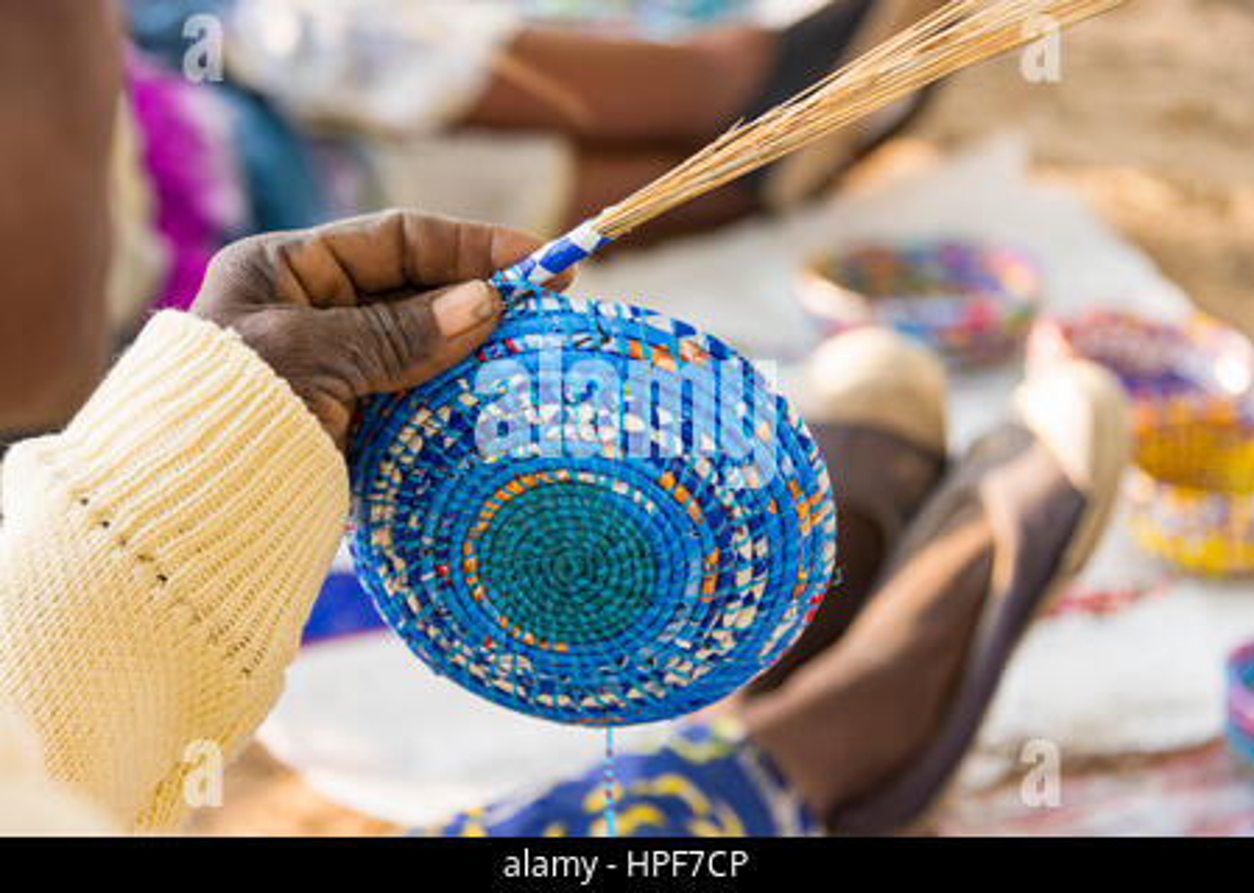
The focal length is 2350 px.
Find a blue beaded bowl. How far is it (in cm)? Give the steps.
Position in the image: (590, 517)
Edges: (356, 489), (830, 545)
Apparent size = √((830 - 356)² + (545 - 489)²) = 477 px
True size ≈ 16.0 cm
Distance = focal length · true size / apparent size = 2350 · 16.0 / 477 = 78.8 cm
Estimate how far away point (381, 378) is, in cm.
77.1
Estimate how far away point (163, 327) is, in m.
0.762
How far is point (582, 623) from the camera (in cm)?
80.6
